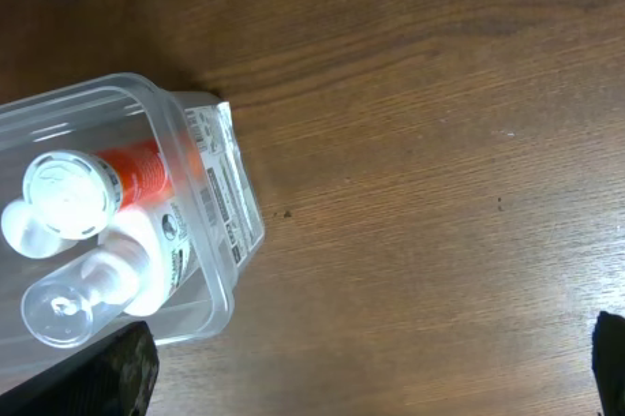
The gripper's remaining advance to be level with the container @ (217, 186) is 5.8 inches.
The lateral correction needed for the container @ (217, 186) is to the left.
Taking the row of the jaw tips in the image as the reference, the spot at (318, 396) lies below it.
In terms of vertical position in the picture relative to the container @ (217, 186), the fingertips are further down.
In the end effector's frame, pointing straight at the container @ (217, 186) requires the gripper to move down.
